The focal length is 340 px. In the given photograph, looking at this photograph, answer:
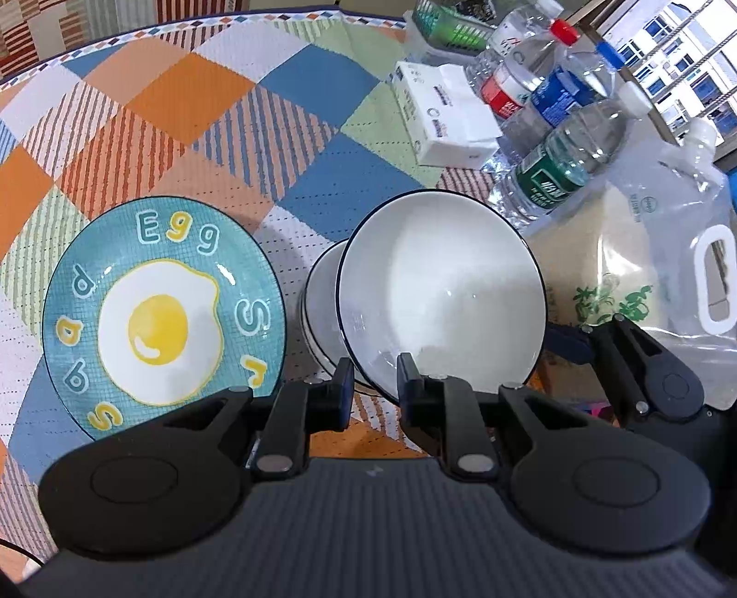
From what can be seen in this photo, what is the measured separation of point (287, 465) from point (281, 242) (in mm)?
258

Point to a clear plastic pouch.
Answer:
(668,257)

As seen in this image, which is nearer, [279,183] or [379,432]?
[379,432]

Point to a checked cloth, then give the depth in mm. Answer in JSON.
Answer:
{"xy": [184, 115], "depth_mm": 303}

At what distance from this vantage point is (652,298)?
225 mm

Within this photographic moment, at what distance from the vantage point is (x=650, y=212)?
211mm

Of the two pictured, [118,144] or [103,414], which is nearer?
[103,414]

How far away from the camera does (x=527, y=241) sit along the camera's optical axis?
350mm

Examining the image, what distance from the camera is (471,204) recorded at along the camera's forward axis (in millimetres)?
171

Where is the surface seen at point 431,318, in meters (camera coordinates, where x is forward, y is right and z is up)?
(0.185, 0.032, -0.018)

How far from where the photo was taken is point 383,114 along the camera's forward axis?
0.382 m

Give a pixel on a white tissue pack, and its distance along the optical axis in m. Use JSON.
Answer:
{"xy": [442, 119], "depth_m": 0.338}

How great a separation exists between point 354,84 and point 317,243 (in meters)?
0.232

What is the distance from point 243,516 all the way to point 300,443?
0.024 meters

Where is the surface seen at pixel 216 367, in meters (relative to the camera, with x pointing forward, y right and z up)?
(0.232, -0.116, -0.061)

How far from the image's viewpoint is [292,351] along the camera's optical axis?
10.84 inches

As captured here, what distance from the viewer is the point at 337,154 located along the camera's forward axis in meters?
0.345

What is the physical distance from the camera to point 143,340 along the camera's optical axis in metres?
0.215

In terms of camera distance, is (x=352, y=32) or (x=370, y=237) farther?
(x=352, y=32)

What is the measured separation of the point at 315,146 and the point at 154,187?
17.2 cm
